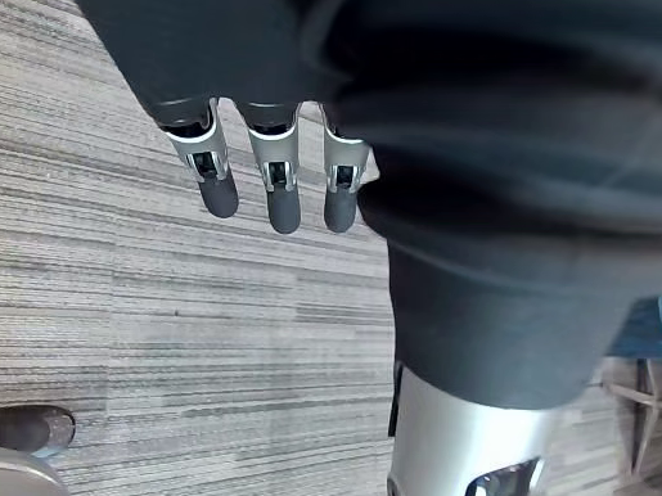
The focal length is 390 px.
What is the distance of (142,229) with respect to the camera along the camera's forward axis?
59.3 cm

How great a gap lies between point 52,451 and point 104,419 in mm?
63

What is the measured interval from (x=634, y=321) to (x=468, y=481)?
1163mm

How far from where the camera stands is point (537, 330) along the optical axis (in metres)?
0.059

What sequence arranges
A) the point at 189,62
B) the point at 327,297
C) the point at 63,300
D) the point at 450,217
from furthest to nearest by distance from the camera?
1. the point at 327,297
2. the point at 63,300
3. the point at 189,62
4. the point at 450,217

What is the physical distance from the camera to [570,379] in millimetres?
64

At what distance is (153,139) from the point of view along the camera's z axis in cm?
62.3

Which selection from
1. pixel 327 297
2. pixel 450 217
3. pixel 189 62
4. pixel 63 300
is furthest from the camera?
pixel 327 297

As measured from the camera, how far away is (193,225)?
630mm

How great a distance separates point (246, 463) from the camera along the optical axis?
60.8cm

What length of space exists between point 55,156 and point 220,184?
1.666 ft

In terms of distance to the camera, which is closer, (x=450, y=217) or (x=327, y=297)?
(x=450, y=217)

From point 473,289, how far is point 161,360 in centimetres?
60.1

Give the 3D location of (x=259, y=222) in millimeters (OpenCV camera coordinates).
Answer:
(-123, -42, 687)

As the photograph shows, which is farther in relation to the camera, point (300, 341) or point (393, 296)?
point (300, 341)

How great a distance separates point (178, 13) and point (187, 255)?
588 millimetres

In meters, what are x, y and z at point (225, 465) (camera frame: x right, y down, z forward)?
(-0.162, 0.336, 0.592)

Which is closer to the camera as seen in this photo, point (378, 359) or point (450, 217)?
point (450, 217)

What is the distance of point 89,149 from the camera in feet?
1.891

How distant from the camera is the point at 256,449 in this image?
0.619 meters

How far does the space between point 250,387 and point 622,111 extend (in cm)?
65.7

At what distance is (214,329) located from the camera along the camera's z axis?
0.619m

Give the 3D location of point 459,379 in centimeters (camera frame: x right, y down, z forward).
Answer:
(2.3, 2.4, 6.8)
